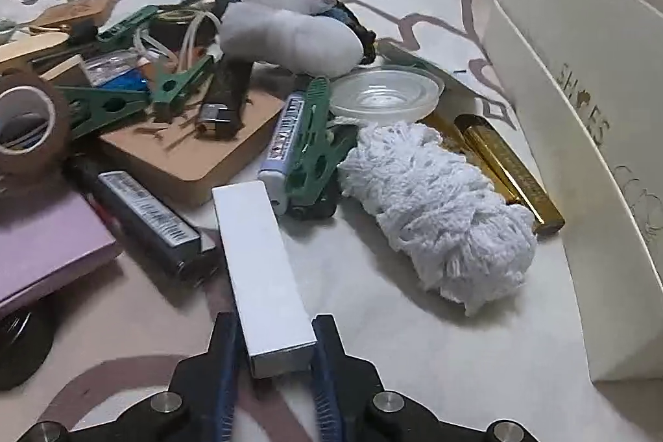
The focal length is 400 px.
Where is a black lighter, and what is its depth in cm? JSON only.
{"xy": [148, 223], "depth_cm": 13.5}
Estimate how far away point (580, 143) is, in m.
0.146
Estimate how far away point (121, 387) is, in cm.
11.0
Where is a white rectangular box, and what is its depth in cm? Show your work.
Location: (263, 270)
Edge pixels: (231, 287), (292, 271)
Size in pixels = √((292 − 231)² + (287 − 271)²) = 63 px
Actual size ≈ 1.9 cm
Distance from the camera = focal length × actual size / size in pixels = 400 × 1.9 / 63 = 12.1 cm
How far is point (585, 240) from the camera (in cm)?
13.8
